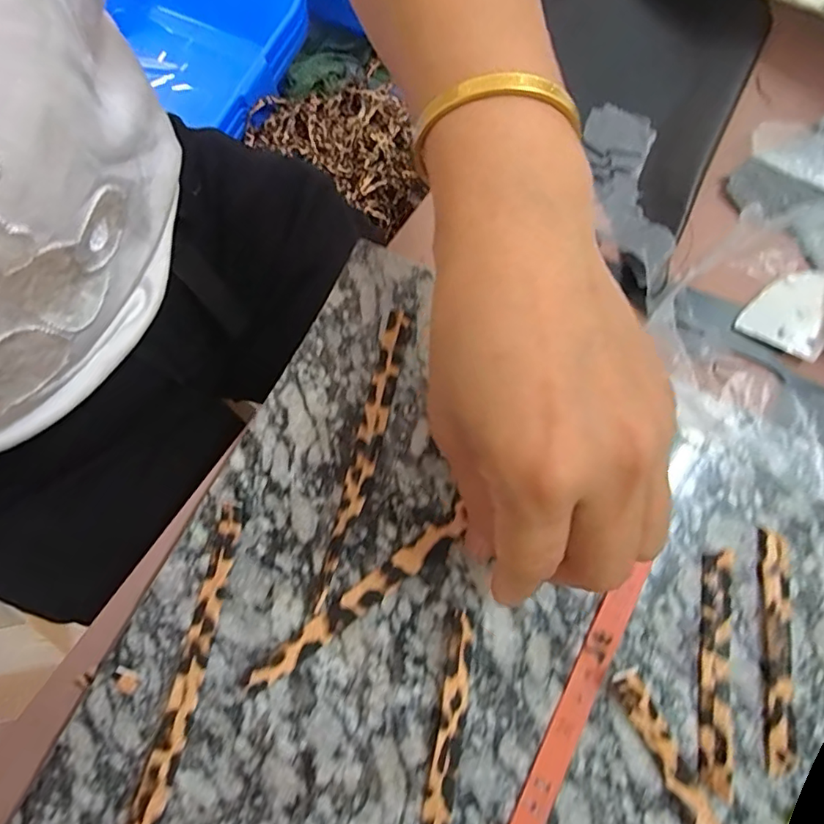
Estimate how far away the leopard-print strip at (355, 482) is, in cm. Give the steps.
Endpoints: (403, 310), (324, 609)
True span ~ 13.4 cm
Apparent span = sqrt((403 - 324)**2 + (609 - 310)**2) = 309 px
Focal length ~ 510 px
Depth = focal length * true span / apparent span = 510 * 13.4 / 309 = 22.1 cm
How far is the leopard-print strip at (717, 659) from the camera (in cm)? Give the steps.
Endpoints: (717, 551), (717, 797)
True span ~ 9.7 cm
Apparent span = 797 - 551 = 246 px
Depth = focal length * true span / apparent span = 510 * 9.7 / 246 = 20.1 cm
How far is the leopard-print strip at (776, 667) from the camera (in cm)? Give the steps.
Endpoints: (771, 531), (781, 775)
True span ~ 9.7 cm
Apparent span = sqrt((781 - 771)**2 + (775 - 531)**2) = 244 px
Depth = focal length * true span / apparent span = 510 * 9.7 / 244 = 20.3 cm
